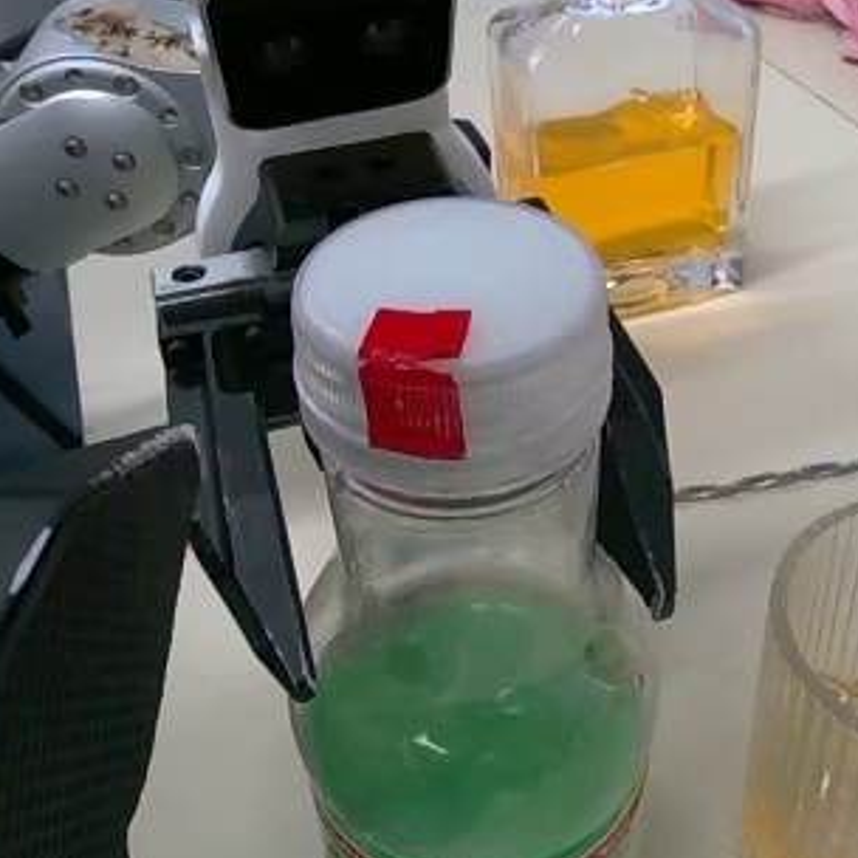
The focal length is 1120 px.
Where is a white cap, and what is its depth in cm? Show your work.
Location: (450, 317)
Edge pixels: (296, 352), (606, 339)
Span in the image = sqrt((606 - 296)^2 + (352 - 339)^2) = 310 px
Physical span: about 3.5 cm
Depth = focal length * physical span / span in the image = 1120 * 3.5 / 310 = 12.6 cm
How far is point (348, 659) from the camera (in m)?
0.165
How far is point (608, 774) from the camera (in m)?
0.168
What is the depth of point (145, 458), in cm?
8.9
